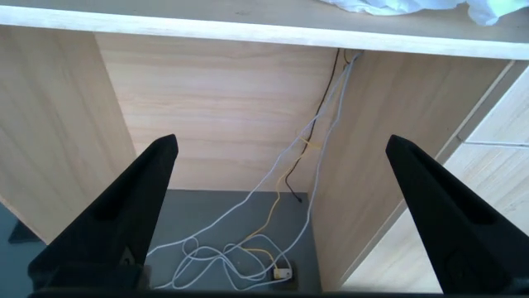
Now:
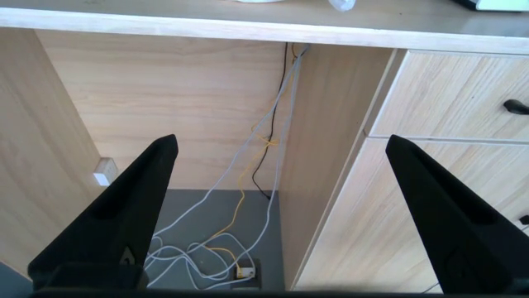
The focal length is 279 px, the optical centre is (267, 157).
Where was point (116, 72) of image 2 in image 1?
[167, 74]
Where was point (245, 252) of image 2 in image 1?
[281, 254]
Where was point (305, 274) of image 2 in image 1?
[355, 274]
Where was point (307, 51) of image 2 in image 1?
[360, 57]
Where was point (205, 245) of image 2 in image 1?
[241, 246]
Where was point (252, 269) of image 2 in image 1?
[289, 270]
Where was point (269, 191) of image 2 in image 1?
[303, 194]
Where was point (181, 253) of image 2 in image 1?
[218, 254]
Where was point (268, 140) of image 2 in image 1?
[309, 143]
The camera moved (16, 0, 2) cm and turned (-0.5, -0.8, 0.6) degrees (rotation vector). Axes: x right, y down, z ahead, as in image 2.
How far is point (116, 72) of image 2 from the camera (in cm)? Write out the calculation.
Same point in image 1: (167, 74)
Lens distortion: small
Without the rotation = (167, 74) rotated by (0.5, 0.8, -0.6) degrees = (170, 73)
Shift in x = 170 - 116 = 54 px
Pixels from centre = 170 - 267 = -97 px
Depth = (focal length × move right - pixels from centre × move ahead) / shift = (279 × 16 - (-97) × 2) / 54 = (4464 - (-194)) / 54 = 4658 / 54 = 86.3 cm
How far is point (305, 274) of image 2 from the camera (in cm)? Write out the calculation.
Same point in image 1: (355, 274)
Lens distortion: small
Without the rotation = (355, 274) rotated by (0.5, 0.8, -0.6) degrees = (360, 271)
Shift in x = 360 - 305 = 55 px
Pixels from centre = 360 - 267 = 93 px
Depth = (focal length × move right - pixels from centre × move ahead) / shift = (279 × 16 - 93 × 2) / 55 = (4464 - 186) / 55 = 4278 / 55 = 77.8 cm
